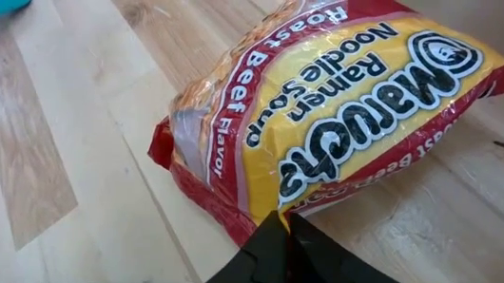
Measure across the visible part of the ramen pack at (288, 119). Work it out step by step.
True size ≈ 12.4 cm
Opposite edges: (180, 186), (441, 25)
Size in pixels = √((441 − 180)² + (186 − 25)²) = 307 px
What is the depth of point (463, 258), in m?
0.121
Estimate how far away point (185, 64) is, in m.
0.201
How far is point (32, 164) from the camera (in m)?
0.205
